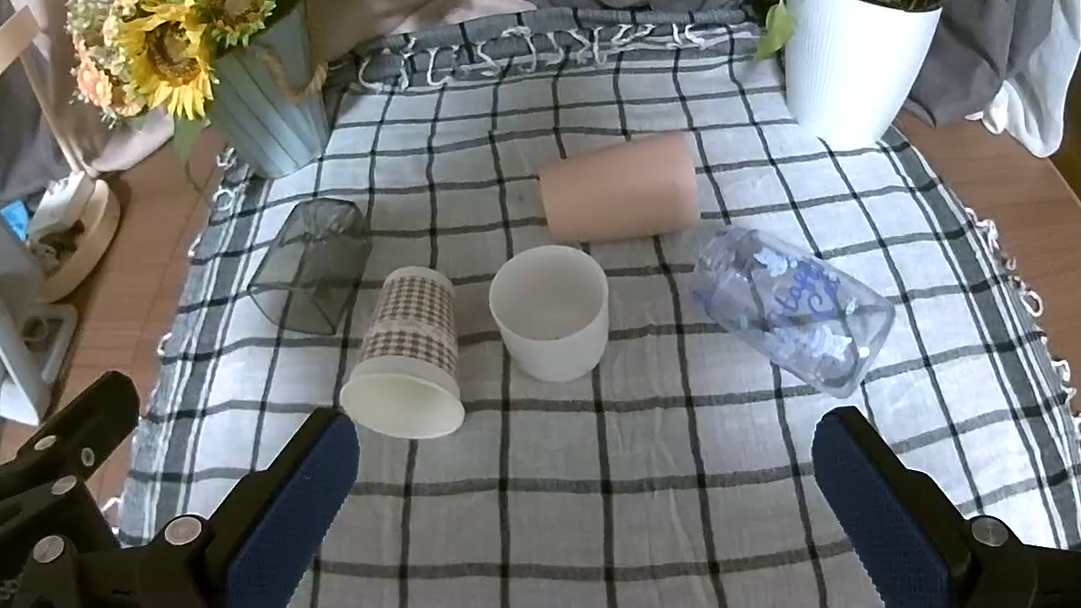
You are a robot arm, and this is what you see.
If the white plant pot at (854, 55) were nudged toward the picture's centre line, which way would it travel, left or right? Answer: left
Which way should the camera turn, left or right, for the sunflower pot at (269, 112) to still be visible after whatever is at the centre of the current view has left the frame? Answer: left
